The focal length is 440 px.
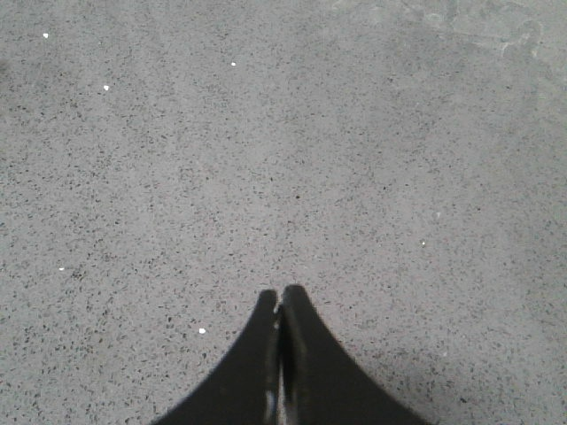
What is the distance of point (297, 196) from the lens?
1.152 ft

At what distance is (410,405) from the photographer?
27.2cm

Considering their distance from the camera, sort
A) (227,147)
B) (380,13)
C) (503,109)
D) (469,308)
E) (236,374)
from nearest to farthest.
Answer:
1. (236,374)
2. (469,308)
3. (227,147)
4. (503,109)
5. (380,13)

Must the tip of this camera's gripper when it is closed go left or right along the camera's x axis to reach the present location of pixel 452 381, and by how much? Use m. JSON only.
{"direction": "right", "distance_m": 0.107}

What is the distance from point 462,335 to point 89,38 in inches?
16.76

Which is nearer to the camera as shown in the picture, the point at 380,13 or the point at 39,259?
the point at 39,259

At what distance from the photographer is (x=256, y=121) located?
393 mm

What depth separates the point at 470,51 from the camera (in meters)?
0.476

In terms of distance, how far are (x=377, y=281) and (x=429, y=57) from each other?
0.273m

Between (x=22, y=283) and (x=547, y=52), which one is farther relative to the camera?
(x=547, y=52)

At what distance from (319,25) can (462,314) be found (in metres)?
0.335

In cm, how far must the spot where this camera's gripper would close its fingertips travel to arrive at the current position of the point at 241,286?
19.2

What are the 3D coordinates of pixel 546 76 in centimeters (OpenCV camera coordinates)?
(28.0, -13.2, 46.4)

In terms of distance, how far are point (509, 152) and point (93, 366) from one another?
375 millimetres

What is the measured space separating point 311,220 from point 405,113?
6.13 inches

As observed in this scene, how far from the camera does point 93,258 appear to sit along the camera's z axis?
30.7cm

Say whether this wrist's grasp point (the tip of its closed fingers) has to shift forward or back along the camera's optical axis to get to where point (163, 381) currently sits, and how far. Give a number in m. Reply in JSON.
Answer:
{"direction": "forward", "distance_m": 0.151}

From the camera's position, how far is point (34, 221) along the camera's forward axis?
0.319 metres

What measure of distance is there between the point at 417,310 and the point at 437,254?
50mm

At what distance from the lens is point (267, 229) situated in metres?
0.331

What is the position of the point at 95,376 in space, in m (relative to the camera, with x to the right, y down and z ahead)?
(-0.112, 0.105, 0.266)

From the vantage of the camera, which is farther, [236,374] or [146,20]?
[146,20]

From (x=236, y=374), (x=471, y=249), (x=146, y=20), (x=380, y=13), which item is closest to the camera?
(x=236, y=374)

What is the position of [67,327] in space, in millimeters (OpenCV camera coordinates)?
(-135, 80, 280)

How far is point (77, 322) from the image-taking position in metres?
0.282

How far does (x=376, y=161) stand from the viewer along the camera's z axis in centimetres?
37.8

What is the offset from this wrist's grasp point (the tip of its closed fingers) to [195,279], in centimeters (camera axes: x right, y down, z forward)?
(-6.2, 2.2, 18.8)
